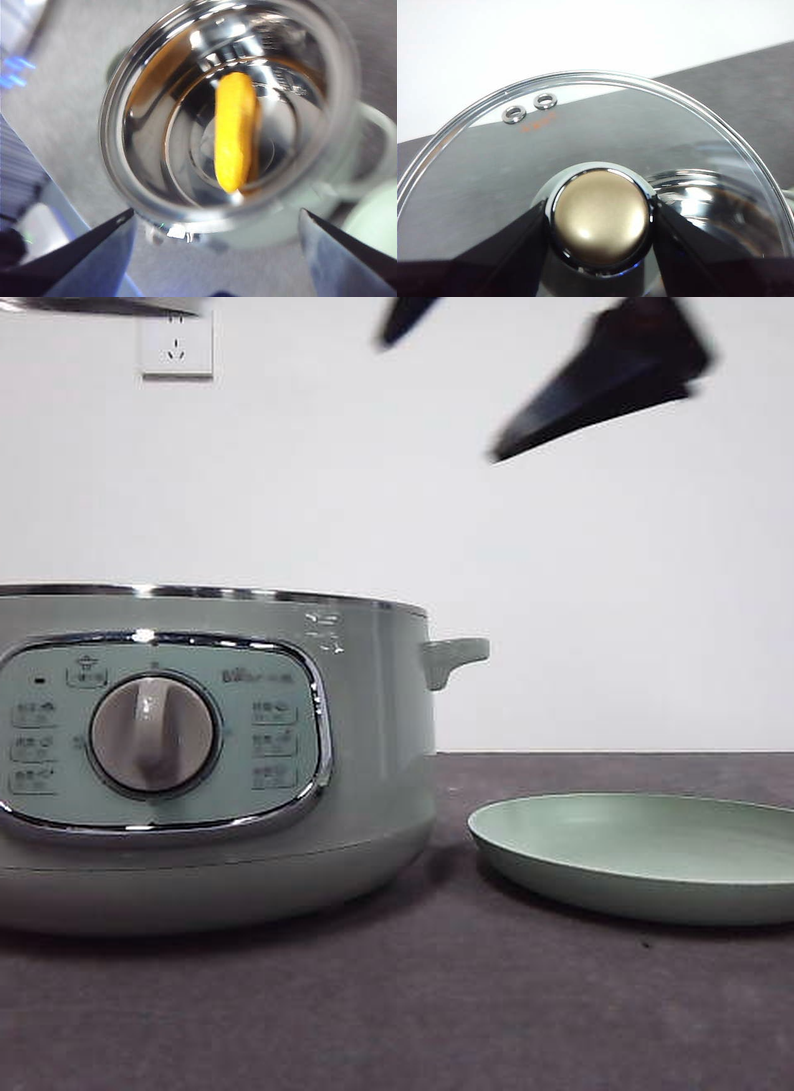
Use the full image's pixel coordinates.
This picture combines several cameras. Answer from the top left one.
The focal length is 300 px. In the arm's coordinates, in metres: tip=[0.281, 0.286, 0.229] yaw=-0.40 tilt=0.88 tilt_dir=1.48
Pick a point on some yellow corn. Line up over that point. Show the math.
Yellow corn: at (234, 139)
Going straight down, the gripper lands at: (285, 268)
Error right in the image ≈ -0.027 m
Error up in the image ≈ 0.109 m
Image right, in the arm's axes = (cos(yaw), sin(yaw)) = (cos(-0.40), sin(-0.40)) = (0.921, -0.389)
Image up, in the arm's axes = (-sin(yaw), cos(yaw)) = (0.389, 0.921)
Move = error right · image right + error up · image up = -0.027 · (0.921, -0.389) + 0.109 · (0.389, 0.921) = (0.018, 0.111) m
Goal = tip + move = (0.281, 0.286) + (0.018, 0.111) = (0.299, 0.397) m
Distance to move = √(0.018² + 0.111²) = 0.112 m
Lined up already (within 0.02 m)? 0.112 ≥ 0.02, so no
